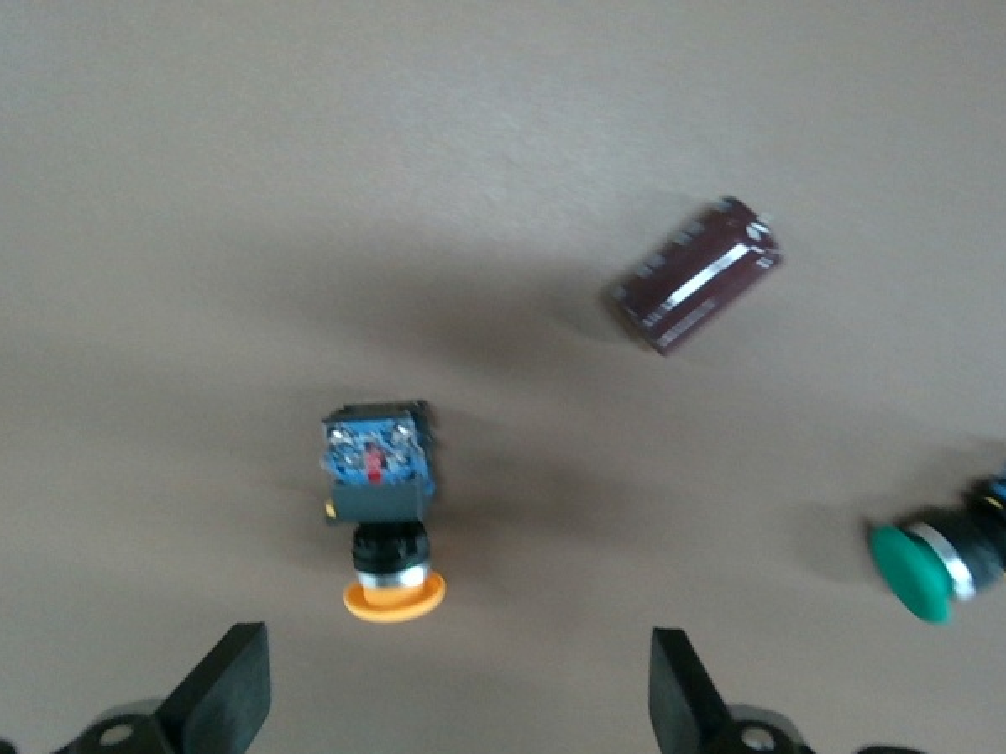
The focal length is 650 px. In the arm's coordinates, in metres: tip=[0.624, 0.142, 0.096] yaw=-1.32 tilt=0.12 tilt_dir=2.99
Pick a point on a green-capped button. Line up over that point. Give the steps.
Green-capped button: at (939, 563)
Where the gripper would land: (490, 498)
Offset right in the picture ≈ 0.164 m
Offset up in the picture ≈ -0.016 m
Picture right, in the arm's axes = (cos(yaw), sin(yaw)) = (cos(-1.32), sin(-1.32)) = (0.248, -0.969)
Picture up, in the arm's axes = (-sin(yaw), cos(yaw)) = (0.969, 0.248)
Move = offset right × picture right + offset up × picture up = 0.164 × (0.248, -0.969) + (-0.016) × (0.969, 0.248) = (0.025, -0.163) m
Goal = tip + move = (0.624, 0.142) + (0.025, -0.163) = (0.649, -0.021) m
Distance to move = √(0.025² + (-0.163)²) = 0.165 m
Already lined up (within 0.02 m)? 0.165 ≥ 0.02, so no
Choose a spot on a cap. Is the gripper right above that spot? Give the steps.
Cap: at (699, 276)
Where the gripper would land: (490, 498)
Offset right in the picture ≈ 0.072 m
Offset up in the picture ≈ 0.087 m
Picture right, in the arm's axes = (cos(yaw), sin(yaw)) = (cos(-1.32), sin(-1.32)) = (0.248, -0.969)
Picture up, in the arm's axes = (-sin(yaw), cos(yaw)) = (0.969, 0.248)
Move = offset right × picture right + offset up × picture up = 0.072 × (0.248, -0.969) + 0.087 × (0.969, 0.248) = (0.102, -0.048) m
Goal = tip + move = (0.624, 0.142) + (0.102, -0.048) = (0.726, 0.094) m
Distance to move = √(0.102² + (-0.048)²) = 0.113 m
Lined up (within 0.02 m)? 0.113 ≥ 0.02, so no
